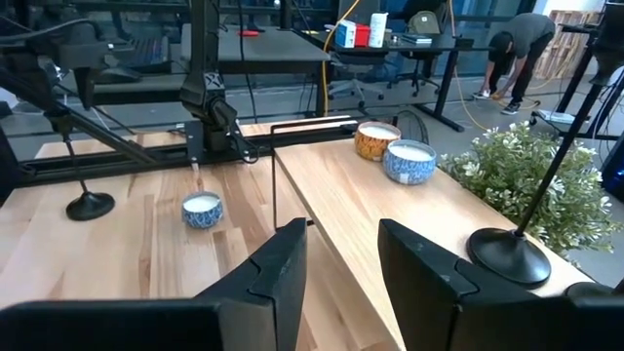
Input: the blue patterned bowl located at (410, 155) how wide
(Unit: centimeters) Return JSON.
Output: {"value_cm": 6.0}
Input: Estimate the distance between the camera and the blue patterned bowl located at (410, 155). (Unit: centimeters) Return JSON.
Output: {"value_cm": 38.1}
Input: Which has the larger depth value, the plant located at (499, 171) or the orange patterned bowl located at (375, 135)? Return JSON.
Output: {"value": "orange patterned bowl"}
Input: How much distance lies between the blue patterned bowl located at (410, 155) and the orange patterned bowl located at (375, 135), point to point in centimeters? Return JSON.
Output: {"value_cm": 6.0}
